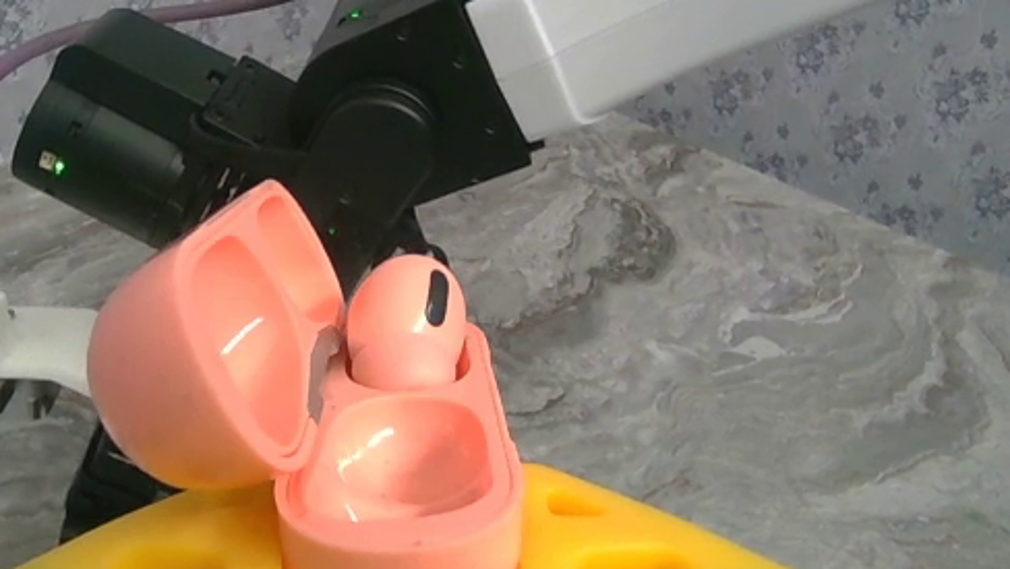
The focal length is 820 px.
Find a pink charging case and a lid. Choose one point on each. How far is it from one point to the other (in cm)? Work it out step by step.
Pink charging case: pixel (390, 536), depth ~ 6.1 cm
Lid: pixel (212, 354), depth ~ 6.5 cm
Offset across the image ~ 1.9 cm
Depth offset = 6.5 - 6.1 = 0.4 cm
Distance = sqrt(offset across the image**2 + depth offset**2) = sqrt(1.9**2 + 0.4**2) = 1.9 cm
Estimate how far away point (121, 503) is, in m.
0.274
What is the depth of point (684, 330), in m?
0.526
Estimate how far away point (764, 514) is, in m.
0.411
